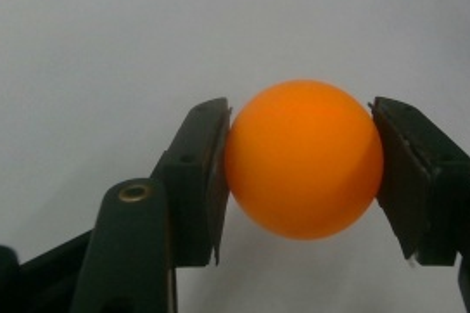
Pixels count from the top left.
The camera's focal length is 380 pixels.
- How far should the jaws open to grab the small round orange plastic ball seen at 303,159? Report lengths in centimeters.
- roughly 3.2 centimeters
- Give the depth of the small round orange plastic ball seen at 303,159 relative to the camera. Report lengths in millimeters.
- roughly 68 millimeters
